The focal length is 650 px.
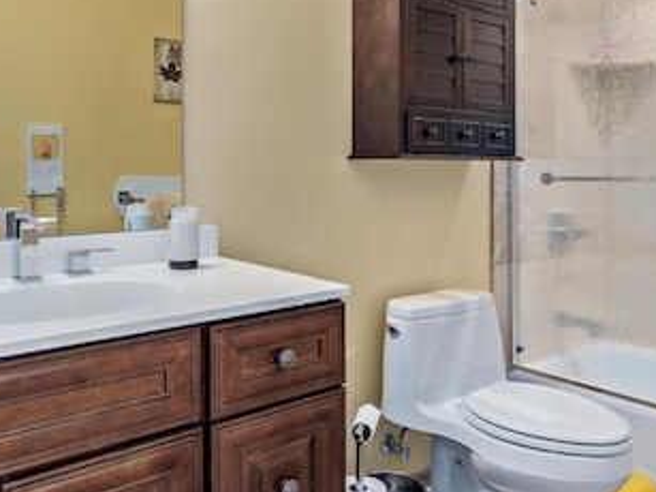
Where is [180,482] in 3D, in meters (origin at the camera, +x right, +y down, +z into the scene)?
(-0.24, 0.37, 1.10)

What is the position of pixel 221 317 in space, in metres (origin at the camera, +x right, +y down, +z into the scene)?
(-0.18, 0.12, 1.13)

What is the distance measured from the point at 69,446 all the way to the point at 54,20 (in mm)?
968

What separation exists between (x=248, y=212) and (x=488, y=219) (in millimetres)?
1105

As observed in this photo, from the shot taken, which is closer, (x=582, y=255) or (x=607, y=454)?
(x=607, y=454)

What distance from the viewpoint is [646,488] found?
80.0 inches

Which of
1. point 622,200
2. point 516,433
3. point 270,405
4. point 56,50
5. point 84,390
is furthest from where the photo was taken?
point 622,200

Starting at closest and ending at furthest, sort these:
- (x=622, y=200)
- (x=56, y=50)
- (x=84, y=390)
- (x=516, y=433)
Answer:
(x=84, y=390) → (x=56, y=50) → (x=516, y=433) → (x=622, y=200)

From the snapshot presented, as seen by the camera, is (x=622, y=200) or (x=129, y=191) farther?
(x=622, y=200)

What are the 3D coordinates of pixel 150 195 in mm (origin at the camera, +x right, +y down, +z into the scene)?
(-438, -130, 1606)

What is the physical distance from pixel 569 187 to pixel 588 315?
20.0 inches

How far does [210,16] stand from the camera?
1.66 meters

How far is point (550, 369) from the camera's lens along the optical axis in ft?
8.48

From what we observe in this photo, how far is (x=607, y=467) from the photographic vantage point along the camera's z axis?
165 cm

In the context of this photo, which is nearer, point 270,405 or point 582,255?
point 270,405

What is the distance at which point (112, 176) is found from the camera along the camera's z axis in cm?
156

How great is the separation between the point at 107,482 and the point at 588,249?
208 cm

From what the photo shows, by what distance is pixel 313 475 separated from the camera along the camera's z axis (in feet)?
4.23

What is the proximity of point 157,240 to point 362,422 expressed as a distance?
71 centimetres

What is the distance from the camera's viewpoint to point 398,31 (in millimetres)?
1834

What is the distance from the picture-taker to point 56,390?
97 centimetres

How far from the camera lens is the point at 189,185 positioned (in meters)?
1.67

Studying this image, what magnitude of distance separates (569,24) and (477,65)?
0.71 m
